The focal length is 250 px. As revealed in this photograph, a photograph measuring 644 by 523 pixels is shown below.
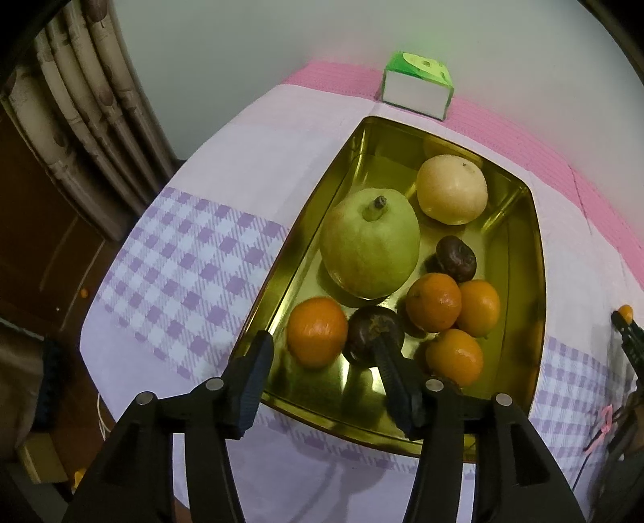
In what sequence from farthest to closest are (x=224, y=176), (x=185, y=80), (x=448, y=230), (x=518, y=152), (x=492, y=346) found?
(x=185, y=80), (x=518, y=152), (x=224, y=176), (x=448, y=230), (x=492, y=346)

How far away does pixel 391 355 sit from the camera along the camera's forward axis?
93 millimetres

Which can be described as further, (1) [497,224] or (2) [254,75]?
(2) [254,75]

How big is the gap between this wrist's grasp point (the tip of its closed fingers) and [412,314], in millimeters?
59

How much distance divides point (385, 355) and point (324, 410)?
2.91 inches

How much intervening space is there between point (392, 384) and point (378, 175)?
0.193 m

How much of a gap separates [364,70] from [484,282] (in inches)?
16.96

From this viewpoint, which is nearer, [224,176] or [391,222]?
[391,222]

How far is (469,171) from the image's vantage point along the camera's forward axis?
0.162 metres

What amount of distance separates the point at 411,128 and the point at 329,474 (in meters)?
0.277

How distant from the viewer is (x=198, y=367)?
0.148 meters

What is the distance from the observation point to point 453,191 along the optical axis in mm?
165

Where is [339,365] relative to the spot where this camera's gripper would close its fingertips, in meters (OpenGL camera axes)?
(0.011, -0.025, -0.021)

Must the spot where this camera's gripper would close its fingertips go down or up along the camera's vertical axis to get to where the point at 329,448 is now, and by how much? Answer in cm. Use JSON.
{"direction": "down", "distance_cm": 7.8}

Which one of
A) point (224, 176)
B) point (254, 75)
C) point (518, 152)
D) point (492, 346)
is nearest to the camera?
point (492, 346)

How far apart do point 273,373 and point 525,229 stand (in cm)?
23.7

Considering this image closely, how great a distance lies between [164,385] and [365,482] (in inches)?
6.15

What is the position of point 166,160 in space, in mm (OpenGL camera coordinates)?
(-641, 460, -792)

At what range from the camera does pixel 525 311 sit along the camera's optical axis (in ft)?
0.456

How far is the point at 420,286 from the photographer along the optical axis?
0.144 m

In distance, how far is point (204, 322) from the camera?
0.162 m

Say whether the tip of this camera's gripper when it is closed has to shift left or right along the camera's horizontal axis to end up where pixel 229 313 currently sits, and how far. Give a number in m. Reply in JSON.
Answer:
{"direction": "left", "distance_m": 0.066}

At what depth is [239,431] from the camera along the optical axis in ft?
0.203

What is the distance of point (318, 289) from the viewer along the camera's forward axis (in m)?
0.172

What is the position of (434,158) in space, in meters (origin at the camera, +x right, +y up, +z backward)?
(0.093, 0.095, -0.176)

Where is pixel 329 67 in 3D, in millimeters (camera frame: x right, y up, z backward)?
(13, 382, -344)

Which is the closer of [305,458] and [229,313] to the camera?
[305,458]
